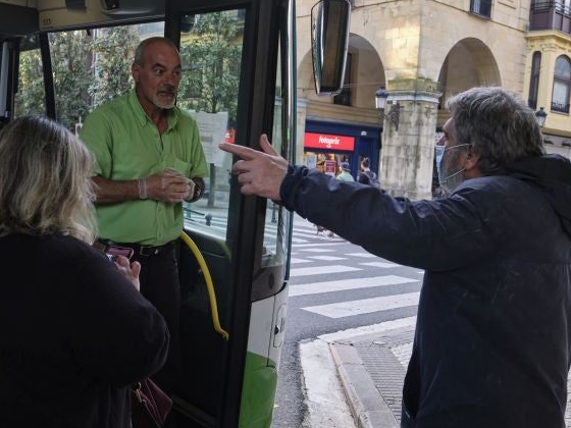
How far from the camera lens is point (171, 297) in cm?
365

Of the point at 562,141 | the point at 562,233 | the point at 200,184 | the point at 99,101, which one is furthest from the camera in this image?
the point at 562,141

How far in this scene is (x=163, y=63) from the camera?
11.8 feet

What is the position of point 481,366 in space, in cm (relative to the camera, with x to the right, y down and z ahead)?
(58, 45, 217)

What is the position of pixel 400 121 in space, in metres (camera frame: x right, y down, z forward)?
(3.84, -3.09, 24.90)

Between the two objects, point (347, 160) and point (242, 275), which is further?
point (347, 160)

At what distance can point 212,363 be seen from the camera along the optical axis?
3.71m

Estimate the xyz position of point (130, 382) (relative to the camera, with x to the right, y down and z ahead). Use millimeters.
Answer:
(-370, 402, 1704)

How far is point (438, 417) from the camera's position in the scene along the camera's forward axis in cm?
219

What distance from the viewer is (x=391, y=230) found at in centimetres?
212

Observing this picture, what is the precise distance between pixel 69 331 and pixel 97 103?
3.08 metres

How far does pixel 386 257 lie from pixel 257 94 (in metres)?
1.34

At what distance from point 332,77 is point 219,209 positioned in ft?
3.36

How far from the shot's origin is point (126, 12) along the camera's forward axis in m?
4.28

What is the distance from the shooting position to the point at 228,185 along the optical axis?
148 inches

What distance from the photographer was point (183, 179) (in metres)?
3.43

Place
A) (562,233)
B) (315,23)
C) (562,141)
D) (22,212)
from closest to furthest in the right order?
(22,212) < (562,233) < (315,23) < (562,141)

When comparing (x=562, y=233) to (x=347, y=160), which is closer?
(x=562, y=233)

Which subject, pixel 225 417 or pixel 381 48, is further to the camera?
pixel 381 48

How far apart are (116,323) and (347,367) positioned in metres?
5.06

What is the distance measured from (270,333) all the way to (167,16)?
182 cm

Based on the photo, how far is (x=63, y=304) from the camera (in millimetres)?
1615

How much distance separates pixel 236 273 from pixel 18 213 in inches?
67.0
